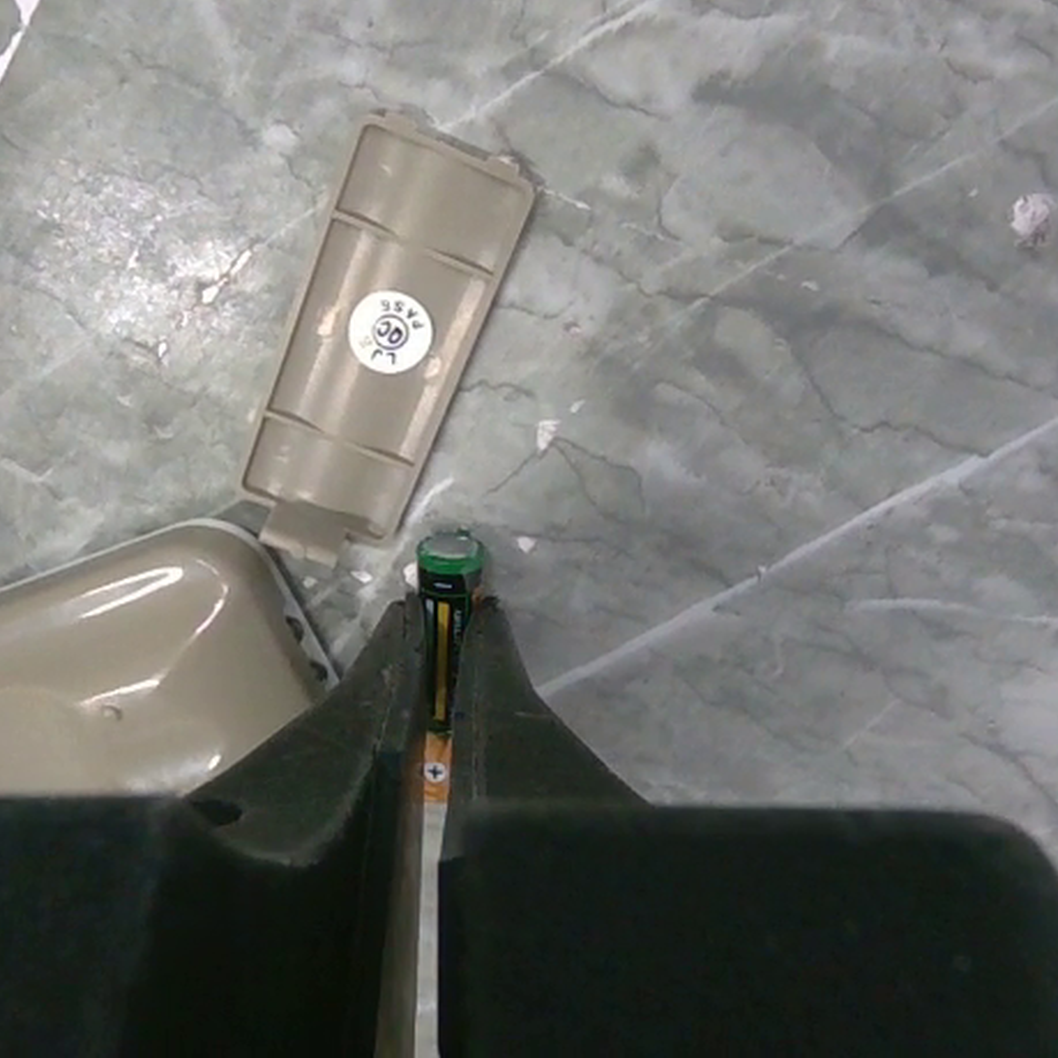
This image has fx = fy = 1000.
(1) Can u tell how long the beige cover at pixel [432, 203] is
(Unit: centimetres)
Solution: 6.2 cm
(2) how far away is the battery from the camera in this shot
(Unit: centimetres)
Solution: 14.3 cm
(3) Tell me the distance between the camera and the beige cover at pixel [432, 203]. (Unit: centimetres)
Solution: 12.8 cm
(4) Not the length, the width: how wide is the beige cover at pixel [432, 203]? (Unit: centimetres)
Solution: 2.3 cm
